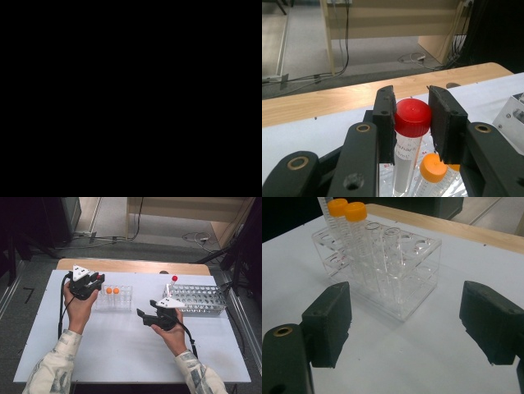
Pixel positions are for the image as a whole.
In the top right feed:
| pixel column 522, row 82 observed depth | 0.49 m |
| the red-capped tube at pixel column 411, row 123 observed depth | 0.09 m |
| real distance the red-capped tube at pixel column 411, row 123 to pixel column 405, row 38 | 2.56 m |
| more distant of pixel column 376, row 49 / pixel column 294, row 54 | Pixel column 376, row 49 |
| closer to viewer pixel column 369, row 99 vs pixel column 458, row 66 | Pixel column 369, row 99 |
